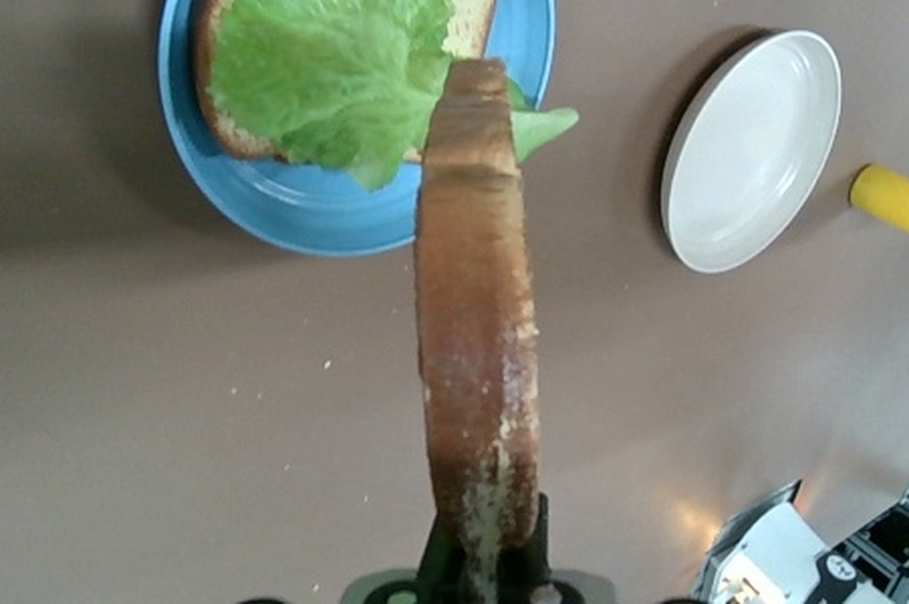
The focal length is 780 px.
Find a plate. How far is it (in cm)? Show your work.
Pixel: (756, 133)
Edges: (678, 257), (823, 39)
Apparent size = √((823 - 678)² + (257 - 39)²) = 262 px
Actual size ≈ 19.9 cm
Depth = focal length · actual size / apparent size = 780 · 19.9 / 262 = 59.2 cm
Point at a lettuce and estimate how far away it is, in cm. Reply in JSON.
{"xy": [329, 67], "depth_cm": 33.0}
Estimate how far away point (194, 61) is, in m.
0.32
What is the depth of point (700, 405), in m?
0.80
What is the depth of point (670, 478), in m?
0.83
